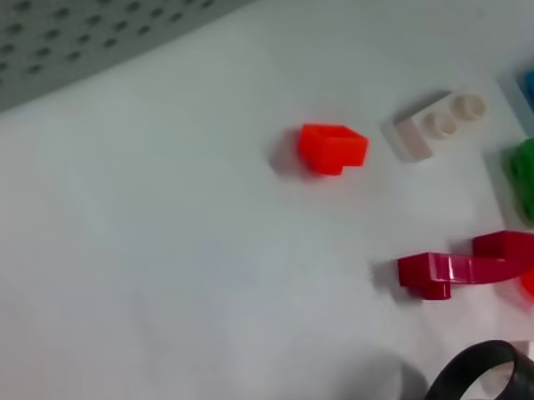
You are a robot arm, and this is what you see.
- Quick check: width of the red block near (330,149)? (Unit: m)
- 0.021 m.
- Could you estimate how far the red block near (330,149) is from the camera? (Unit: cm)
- 23.5 cm.
